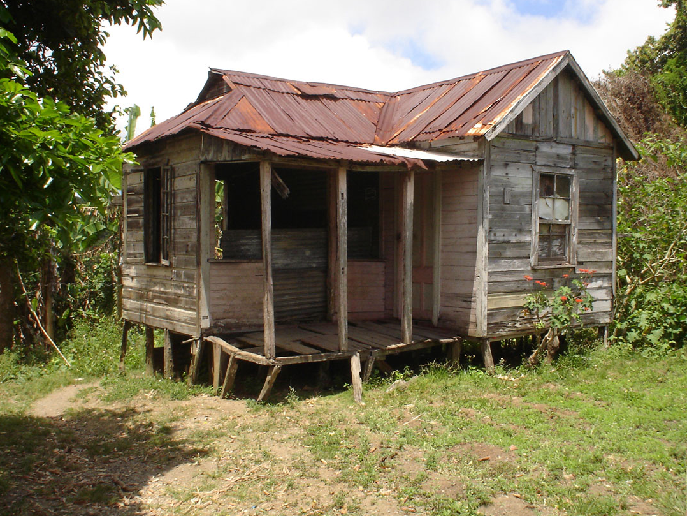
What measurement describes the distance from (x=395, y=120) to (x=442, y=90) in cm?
111

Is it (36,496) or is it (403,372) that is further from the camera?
(403,372)

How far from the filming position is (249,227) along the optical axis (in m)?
12.5

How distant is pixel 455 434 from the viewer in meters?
6.87

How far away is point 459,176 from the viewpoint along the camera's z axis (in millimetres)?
9462

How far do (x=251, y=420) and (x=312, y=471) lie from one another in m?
1.72

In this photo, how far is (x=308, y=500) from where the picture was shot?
18.2ft

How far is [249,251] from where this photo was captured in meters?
9.62

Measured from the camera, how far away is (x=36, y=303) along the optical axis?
40.1ft

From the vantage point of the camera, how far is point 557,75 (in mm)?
9819

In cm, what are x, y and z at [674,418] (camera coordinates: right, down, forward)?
(379, 183, 708)

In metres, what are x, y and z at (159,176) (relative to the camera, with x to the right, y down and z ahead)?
(-2.97, -1.32, 10.26)

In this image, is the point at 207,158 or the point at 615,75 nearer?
the point at 207,158

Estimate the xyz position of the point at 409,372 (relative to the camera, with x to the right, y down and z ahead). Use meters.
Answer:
(0.94, 1.64, 8.98)

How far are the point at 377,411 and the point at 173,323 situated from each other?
3673 millimetres

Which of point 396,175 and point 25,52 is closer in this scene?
point 25,52

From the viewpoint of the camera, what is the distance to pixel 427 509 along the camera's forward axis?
5.29 metres

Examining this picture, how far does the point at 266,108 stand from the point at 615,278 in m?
6.66

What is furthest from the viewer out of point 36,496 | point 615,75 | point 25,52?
point 615,75

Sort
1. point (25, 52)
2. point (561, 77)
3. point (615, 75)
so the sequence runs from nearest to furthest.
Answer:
point (25, 52)
point (561, 77)
point (615, 75)

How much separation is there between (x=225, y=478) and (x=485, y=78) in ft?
26.4

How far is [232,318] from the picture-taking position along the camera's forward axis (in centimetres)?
923

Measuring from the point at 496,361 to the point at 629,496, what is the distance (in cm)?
519
